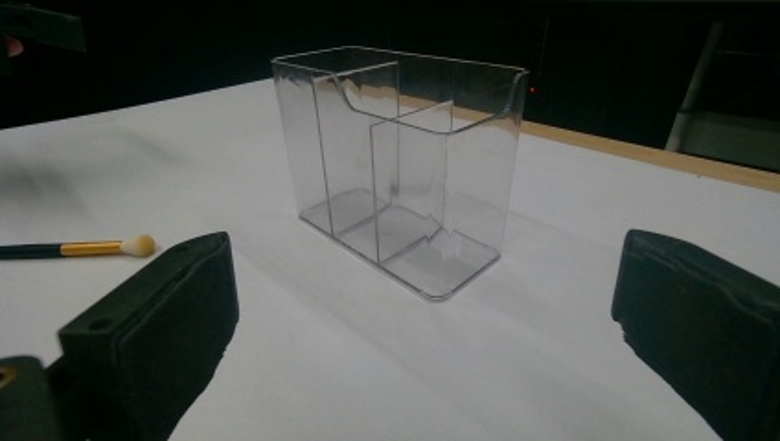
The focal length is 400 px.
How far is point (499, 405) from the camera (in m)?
0.149
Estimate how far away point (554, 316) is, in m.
0.187
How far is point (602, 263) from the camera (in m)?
0.220
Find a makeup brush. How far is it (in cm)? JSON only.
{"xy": [137, 247], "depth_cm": 23.2}
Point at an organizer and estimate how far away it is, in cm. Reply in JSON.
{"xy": [394, 149], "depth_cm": 17.3}
